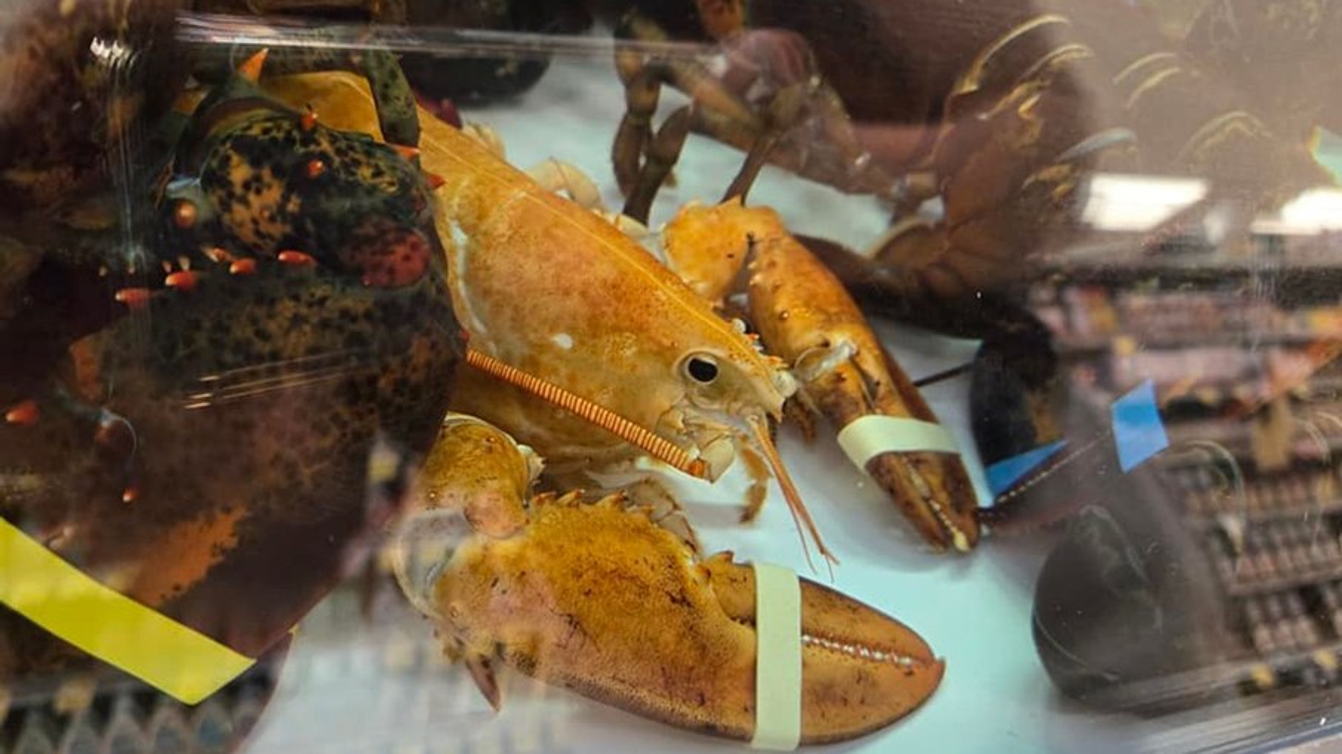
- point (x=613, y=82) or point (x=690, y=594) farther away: point (x=613, y=82)
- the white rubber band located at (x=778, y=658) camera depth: 17.0 inches
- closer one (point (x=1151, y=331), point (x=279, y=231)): point (x=279, y=231)
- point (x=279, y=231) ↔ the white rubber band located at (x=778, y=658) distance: 6.7 inches
